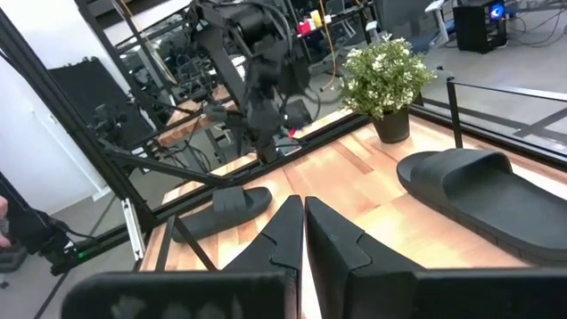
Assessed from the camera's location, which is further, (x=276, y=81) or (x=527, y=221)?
(x=276, y=81)

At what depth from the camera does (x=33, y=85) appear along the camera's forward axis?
595 millimetres

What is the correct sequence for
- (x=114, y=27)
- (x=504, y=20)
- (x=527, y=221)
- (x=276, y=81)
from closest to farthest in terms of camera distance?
(x=527, y=221) < (x=276, y=81) < (x=504, y=20) < (x=114, y=27)

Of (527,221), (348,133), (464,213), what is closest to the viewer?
(527,221)

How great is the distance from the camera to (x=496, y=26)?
3184 mm

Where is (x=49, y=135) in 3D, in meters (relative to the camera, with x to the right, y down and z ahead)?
(-2.834, -0.285, 3.475)

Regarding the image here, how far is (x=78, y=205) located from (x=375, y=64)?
4506 millimetres

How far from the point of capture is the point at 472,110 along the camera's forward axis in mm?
2367

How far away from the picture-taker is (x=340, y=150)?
2.418 ft

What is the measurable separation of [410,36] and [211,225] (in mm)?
3238

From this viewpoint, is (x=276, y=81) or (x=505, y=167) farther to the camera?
(x=276, y=81)

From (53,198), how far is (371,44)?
4475 mm

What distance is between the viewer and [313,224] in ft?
0.286

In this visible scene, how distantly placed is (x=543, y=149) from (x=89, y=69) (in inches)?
173.47

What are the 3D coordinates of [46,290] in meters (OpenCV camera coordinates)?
(-2.026, 1.127, 2.461)

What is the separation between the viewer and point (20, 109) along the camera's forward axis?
10.902ft

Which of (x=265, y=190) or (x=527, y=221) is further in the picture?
(x=265, y=190)

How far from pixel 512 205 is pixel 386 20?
10.920 feet

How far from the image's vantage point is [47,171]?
358.5 cm

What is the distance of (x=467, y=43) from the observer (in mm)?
3445

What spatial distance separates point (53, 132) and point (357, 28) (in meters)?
4.355

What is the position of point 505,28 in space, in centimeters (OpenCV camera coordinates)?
(246.1, -145.9, 319.7)

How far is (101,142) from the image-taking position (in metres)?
0.673
